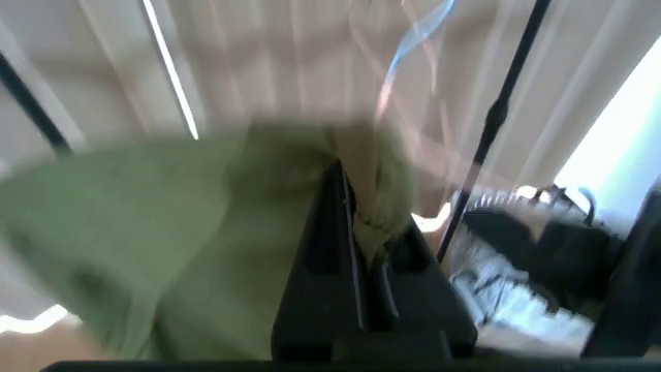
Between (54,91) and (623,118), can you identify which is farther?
(623,118)

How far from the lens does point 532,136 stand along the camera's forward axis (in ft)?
3.965

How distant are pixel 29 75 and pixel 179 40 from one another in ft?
0.892

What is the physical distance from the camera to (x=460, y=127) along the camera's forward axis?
105.9 cm

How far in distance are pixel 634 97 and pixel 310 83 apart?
1.086 metres

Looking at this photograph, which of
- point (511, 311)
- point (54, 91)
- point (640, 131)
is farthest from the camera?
point (640, 131)

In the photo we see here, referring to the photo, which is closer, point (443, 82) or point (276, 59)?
point (276, 59)

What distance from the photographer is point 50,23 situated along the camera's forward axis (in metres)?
0.594

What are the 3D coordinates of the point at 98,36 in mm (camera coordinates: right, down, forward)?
(-436, -277, 643)

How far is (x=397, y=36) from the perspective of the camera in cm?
78.8

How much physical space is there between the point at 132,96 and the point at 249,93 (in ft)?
0.820

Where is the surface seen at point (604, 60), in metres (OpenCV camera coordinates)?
(0.853, -0.375, 1.044)

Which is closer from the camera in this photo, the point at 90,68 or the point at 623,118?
the point at 90,68

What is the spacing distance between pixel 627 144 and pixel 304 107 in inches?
45.04

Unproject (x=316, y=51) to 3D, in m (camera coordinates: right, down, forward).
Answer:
(-0.026, -0.296, 0.766)

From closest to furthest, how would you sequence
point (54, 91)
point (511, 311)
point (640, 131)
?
1. point (54, 91)
2. point (511, 311)
3. point (640, 131)

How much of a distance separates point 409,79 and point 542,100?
0.524 meters

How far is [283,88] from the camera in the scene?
792 mm

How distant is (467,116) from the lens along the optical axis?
103.4cm

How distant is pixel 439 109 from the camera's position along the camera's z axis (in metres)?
0.982

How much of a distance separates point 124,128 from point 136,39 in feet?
0.757

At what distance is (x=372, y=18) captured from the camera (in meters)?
0.742

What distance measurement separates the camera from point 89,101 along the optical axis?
70.1 centimetres
